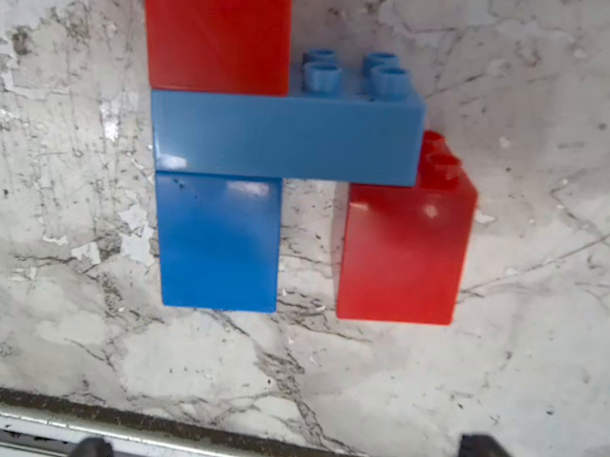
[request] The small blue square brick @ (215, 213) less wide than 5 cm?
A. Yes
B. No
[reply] A.
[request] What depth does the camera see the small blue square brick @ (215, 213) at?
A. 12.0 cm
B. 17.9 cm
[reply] A.
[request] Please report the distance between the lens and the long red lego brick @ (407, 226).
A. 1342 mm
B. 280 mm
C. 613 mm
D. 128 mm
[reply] D.
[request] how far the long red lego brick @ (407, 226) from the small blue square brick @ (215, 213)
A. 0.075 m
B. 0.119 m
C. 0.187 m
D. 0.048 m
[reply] D.
